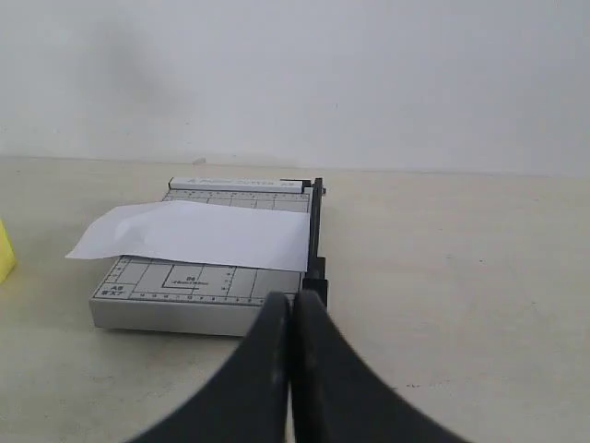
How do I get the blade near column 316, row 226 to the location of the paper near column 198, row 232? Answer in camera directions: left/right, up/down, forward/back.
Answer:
0.120 m to the left, 0.005 m down, 0.002 m back
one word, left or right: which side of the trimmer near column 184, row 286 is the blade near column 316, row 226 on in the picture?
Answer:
right
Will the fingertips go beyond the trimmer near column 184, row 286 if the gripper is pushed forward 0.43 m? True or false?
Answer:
true
